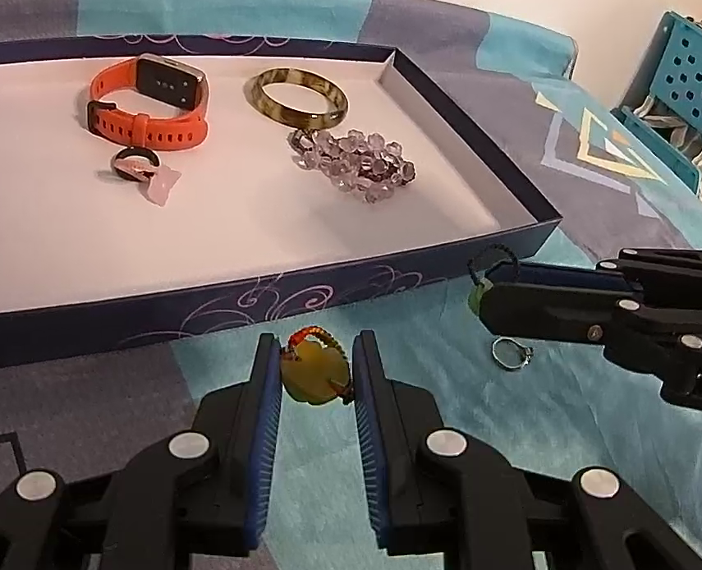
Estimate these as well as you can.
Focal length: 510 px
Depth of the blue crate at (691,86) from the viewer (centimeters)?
It's about 71.1 cm away.
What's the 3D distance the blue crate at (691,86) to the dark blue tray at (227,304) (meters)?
approx 0.926 m
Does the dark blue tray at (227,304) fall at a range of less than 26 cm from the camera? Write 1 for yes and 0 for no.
1
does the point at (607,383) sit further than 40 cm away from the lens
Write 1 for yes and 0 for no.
0
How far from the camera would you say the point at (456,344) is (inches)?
Roughly 8.8 in.
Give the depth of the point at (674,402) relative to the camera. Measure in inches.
Somewhere near 4.8 in.
